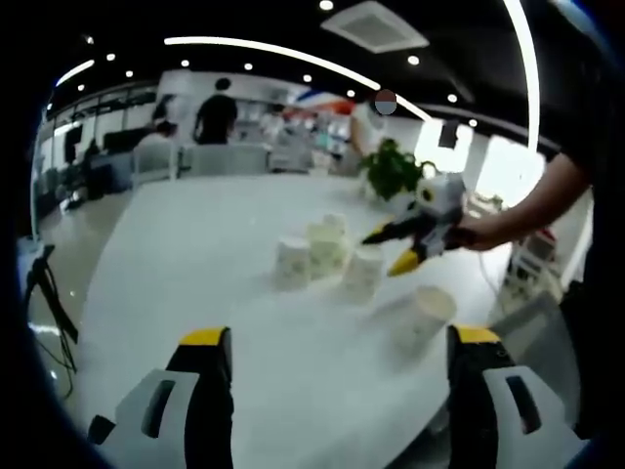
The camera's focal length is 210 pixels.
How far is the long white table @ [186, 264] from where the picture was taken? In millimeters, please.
340
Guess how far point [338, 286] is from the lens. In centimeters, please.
39.3
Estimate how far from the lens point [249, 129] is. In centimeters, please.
398.4
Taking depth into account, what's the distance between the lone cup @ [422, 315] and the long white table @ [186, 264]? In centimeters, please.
42.9
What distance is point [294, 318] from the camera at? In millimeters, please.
303
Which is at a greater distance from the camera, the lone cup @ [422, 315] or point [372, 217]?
point [372, 217]
